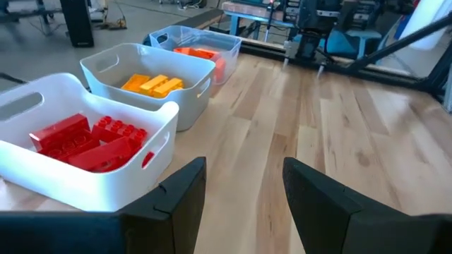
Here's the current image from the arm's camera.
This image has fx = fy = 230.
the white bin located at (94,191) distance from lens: 0.21 metres.
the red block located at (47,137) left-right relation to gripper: Left.
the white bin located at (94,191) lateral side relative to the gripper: Left.
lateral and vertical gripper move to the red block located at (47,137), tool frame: 0.23 metres left and 0.05 metres down.
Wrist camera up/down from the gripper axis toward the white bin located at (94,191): Down.
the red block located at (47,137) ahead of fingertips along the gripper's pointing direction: 0.16 metres.
